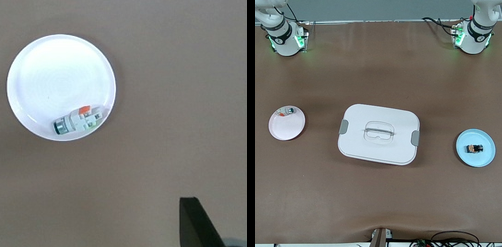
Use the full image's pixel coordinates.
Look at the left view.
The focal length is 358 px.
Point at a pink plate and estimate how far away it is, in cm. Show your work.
Position in the image: (51, 76)
Edges: (7, 87), (116, 87)
Size in the image = 116 - 7 = 109 px
Physical size ≈ 18.6 cm
Depth = focal length * physical size / size in the image = 358 * 18.6 / 109 = 61.1 cm
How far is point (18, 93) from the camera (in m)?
0.61
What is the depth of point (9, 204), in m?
0.66
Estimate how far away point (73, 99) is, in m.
0.62
